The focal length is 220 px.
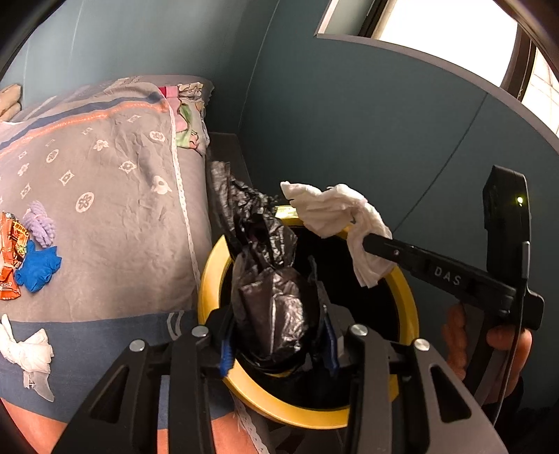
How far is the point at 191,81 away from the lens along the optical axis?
3.214ft

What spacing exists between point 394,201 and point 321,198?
27.2cm

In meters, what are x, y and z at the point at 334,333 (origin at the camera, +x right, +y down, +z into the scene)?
(0.022, 0.038, 0.076)

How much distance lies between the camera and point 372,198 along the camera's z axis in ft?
1.462

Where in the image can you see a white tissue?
(28,353)

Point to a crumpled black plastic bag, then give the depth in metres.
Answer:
(273, 307), 0.082 metres

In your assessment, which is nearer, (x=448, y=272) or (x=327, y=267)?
(x=448, y=272)

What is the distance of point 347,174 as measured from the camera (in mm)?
517

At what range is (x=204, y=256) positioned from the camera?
294 mm

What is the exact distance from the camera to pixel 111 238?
24.0 cm

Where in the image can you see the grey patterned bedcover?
(105, 192)

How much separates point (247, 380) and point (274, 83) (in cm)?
119.1

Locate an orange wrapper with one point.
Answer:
(9,251)

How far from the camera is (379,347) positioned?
0.063m

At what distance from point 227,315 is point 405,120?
45.2 centimetres

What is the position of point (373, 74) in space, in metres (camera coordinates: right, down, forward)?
(0.226, -0.391, 0.368)

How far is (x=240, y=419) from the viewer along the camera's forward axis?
0.173 meters

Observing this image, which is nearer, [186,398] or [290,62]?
[186,398]

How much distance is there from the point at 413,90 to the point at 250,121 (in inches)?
45.85

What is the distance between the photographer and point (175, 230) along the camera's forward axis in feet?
0.929

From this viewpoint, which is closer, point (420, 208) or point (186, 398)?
point (186, 398)

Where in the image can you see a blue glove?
[37, 267]

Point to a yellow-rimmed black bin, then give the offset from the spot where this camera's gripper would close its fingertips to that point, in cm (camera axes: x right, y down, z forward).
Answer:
(210, 279), offset (-6.3, 0.4, 5.5)
